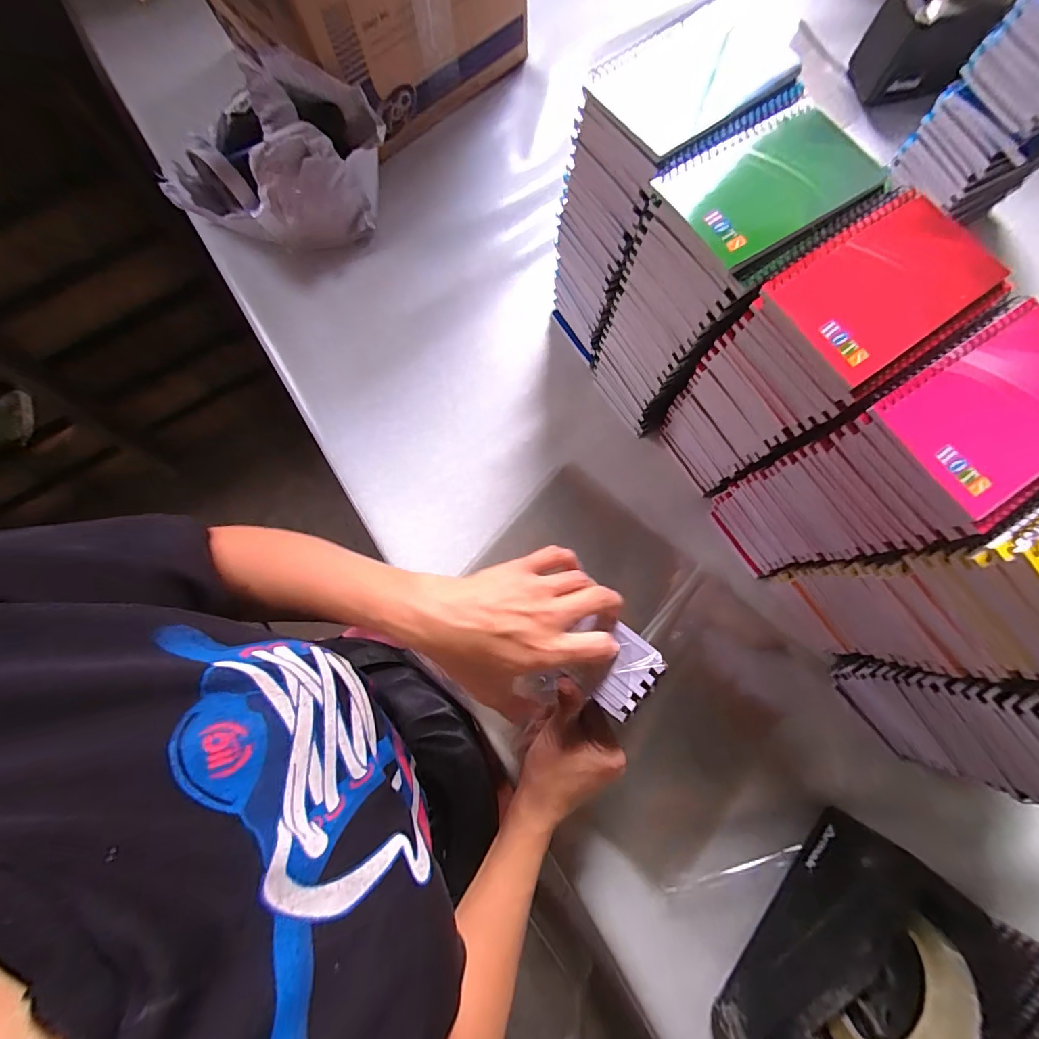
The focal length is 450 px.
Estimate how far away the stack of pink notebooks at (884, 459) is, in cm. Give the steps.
Endpoints: (712, 517), (1038, 308)
True size ≈ 31.2 cm
Apparent size = sqrt((1038 - 712)^2 + (517 - 308)^2) = 387 px
Depth = focal length * true size / apparent size = 450 * 31.2 / 387 = 36.3 cm
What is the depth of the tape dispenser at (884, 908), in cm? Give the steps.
Endpoints: (712, 1005), (1016, 1005)
True size ≈ 22.8 cm
Apparent size = 1016 - 712 = 304 px
Depth = focal length * true size / apparent size = 450 * 22.8 / 304 = 33.8 cm
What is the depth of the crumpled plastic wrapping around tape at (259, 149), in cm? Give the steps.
Endpoints: (196, 137), (373, 232)
True size ≈ 23.0 cm
Apparent size = sqrt((373 - 196)^2 + (232 - 137)^2) = 201 px
Depth = focal length * true size / apparent size = 450 * 23.0 / 201 = 51.5 cm
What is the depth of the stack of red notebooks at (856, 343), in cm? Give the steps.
Endpoints: (668, 448), (970, 233)
True size ≈ 31.7 cm
Apparent size = sqrt((970 - 668)^2 + (448 - 233)^2) = 371 px
Depth = focal length * true size / apparent size = 450 * 31.7 / 371 = 38.5 cm
